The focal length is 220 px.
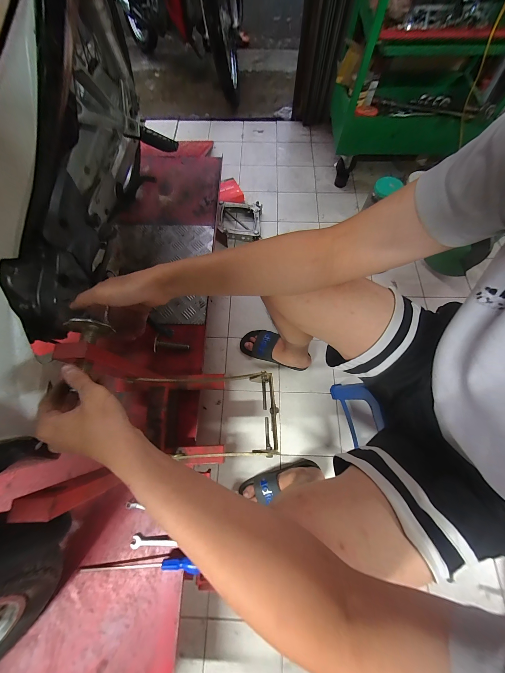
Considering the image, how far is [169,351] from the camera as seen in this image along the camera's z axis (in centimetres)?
64.5

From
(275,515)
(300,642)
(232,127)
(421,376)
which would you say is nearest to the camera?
(300,642)

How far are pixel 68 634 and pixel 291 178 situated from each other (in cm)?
173.1

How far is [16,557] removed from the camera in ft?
0.95

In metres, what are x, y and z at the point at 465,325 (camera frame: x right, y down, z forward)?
(0.222, -0.011, 0.232)

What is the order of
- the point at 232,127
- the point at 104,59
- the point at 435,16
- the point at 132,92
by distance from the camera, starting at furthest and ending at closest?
the point at 232,127, the point at 435,16, the point at 132,92, the point at 104,59

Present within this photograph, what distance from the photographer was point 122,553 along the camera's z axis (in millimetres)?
497

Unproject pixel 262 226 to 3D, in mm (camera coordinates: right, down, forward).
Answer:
(49, -527, 1060)

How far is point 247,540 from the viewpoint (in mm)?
199

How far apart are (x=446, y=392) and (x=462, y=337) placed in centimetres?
6.8

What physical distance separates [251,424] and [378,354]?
1.630 ft

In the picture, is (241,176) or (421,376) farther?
(241,176)

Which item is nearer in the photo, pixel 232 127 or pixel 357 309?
pixel 357 309

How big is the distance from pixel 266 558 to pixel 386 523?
17.6 cm

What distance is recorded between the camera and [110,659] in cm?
44.0

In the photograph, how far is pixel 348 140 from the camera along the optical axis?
37.61 inches

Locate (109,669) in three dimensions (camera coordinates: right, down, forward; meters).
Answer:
(-0.279, 0.649, 0.434)

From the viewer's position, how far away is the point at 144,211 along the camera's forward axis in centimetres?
85.2

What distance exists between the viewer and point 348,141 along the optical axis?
96.0cm

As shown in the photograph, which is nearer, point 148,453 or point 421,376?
point 148,453

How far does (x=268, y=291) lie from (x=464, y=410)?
0.867 feet

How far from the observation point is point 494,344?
19.0 centimetres

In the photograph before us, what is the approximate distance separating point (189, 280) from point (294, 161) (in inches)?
49.59
